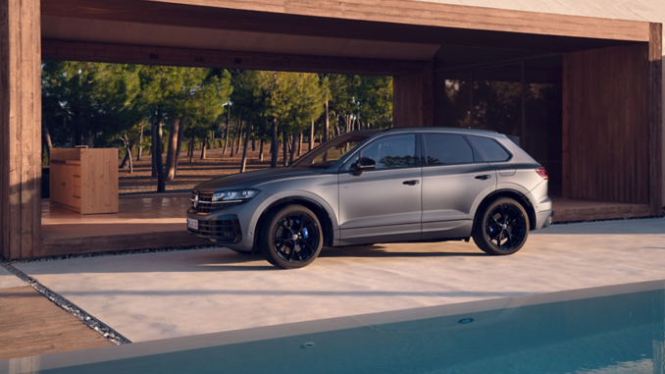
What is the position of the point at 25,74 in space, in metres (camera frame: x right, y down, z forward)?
(-3.87, -1.42, 9.45)

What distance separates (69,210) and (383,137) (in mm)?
8714

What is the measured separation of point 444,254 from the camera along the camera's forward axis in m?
10.3

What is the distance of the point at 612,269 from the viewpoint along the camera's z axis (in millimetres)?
8768

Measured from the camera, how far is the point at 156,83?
94.9 feet

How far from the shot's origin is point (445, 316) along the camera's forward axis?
640cm

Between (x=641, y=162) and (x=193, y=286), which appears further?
(x=641, y=162)

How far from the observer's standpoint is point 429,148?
970cm

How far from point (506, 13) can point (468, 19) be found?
847 millimetres

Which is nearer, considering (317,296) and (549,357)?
(549,357)

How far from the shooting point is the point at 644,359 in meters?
5.07

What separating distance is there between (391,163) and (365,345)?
4289 millimetres

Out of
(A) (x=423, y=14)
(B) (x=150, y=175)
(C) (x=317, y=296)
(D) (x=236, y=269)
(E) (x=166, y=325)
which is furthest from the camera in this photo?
(B) (x=150, y=175)

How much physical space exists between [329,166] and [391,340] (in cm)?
393

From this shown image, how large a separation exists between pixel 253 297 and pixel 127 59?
10742mm

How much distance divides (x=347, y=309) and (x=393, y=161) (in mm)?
3201

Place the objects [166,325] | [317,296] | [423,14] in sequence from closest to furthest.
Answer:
[166,325]
[317,296]
[423,14]

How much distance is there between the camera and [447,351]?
533cm

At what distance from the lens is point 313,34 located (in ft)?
48.1

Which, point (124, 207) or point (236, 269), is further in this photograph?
point (124, 207)

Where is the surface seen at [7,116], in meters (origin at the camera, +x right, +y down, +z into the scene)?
(-4.07, -0.88, 9.37)

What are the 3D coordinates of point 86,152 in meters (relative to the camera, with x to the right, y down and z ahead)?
(-4.81, -0.67, 14.68)

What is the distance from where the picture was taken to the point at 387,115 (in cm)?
5225
